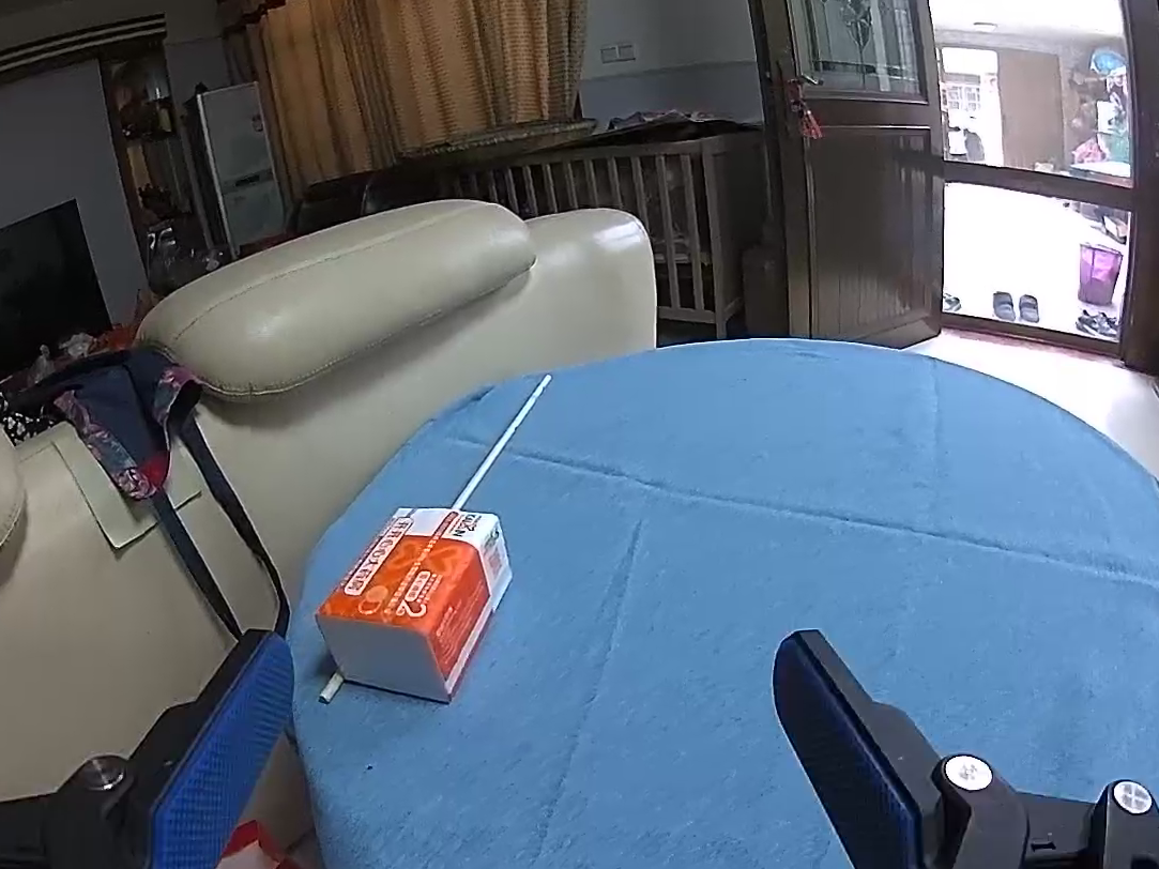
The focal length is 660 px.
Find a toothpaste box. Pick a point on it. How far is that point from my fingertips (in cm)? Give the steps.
Where the fingertips would meet: pixel (526, 630), depth ≈ 13.1 cm
Toothpaste box: pixel (401, 624), depth ≈ 37.5 cm
Ahead = object depth - fingertip depth = 37.5 - 13.1 = 24.4 cm
Right of the fingertips ≈ -7.4 cm
Down from the fingertips ≈ 6.3 cm
Distance = sqrt(ahead^2 + right^2 + down^2) = sqrt(24.4^2 + (-7.4)^2 + 6.3^2) = 26.3 cm
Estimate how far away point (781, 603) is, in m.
0.432
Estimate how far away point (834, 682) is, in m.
0.092
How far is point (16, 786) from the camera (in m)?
0.397
